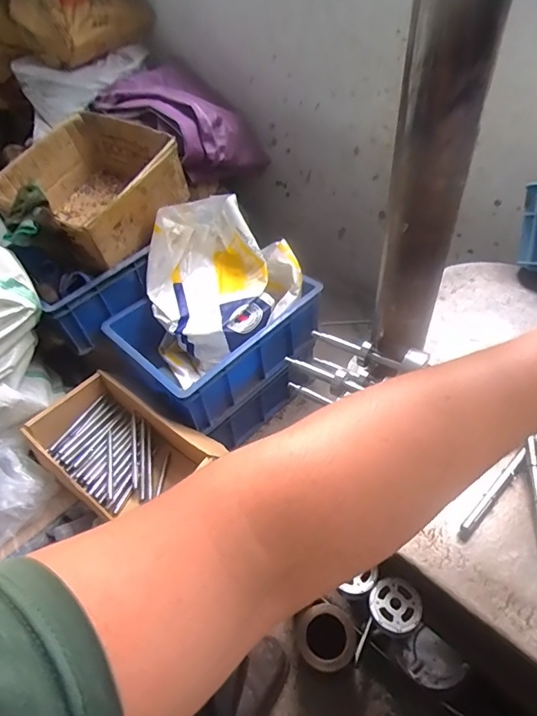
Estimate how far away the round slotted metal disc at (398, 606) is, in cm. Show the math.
Edge pixels: (395, 577), (395, 636)
Real size ≈ 6.1 cm
Apparent size = 636 − 577 = 59 px
Focal length ≈ 460 px
Depth = focal length × real size ÷ apparent size = 460 × 6.1 ÷ 59 = 47.6 cm
